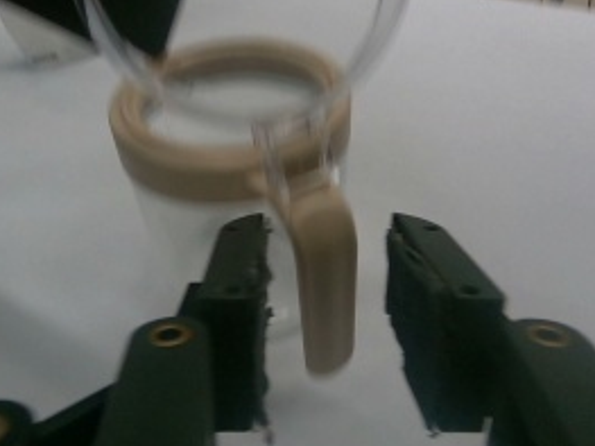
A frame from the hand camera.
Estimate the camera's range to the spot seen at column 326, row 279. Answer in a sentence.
The spot seen at column 326, row 279 sits 11 cm from the camera.

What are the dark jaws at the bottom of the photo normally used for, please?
Gripping and holding objects.

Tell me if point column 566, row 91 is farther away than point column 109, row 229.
Yes.

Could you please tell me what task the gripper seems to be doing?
The gripper seems to be reaching around the tan upright part of a clear container, perhaps to grasp it.

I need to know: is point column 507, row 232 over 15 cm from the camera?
Yes.

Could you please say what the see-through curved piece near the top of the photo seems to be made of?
It seems to be made of clear plastic or glass.

